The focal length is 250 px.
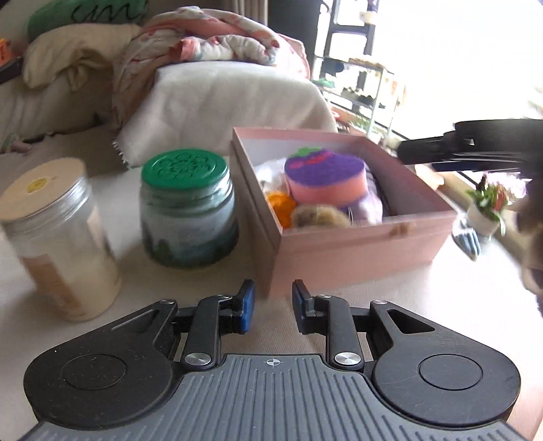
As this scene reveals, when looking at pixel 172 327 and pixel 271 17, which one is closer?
pixel 172 327

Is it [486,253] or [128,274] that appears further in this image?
[486,253]

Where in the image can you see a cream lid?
(40,189)

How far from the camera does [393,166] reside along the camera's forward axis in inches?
11.23

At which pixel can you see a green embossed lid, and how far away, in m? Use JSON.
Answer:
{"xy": [185, 168], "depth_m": 0.169}

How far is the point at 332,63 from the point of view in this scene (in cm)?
205.1

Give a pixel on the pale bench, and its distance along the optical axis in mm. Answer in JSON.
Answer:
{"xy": [407, 291], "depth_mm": 208}

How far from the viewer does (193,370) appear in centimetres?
5.7

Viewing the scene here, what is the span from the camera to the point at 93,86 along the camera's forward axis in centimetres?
58.1

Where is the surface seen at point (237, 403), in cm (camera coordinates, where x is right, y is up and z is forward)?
(-0.8, -3.9, 4.5)

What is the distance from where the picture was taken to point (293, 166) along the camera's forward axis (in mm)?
256

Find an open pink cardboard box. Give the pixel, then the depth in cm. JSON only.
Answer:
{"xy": [356, 251], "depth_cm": 17.8}

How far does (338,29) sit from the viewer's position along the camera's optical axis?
2.24 meters

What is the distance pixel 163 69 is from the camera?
34.5 centimetres

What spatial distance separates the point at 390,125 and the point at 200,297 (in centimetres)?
228.9

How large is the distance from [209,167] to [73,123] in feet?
2.69

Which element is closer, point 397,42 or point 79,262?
point 79,262

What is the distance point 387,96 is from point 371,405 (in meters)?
2.39

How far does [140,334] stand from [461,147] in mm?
169

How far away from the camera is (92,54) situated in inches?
19.44

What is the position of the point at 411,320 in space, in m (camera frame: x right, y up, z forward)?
(0.050, -0.035, 0.078)
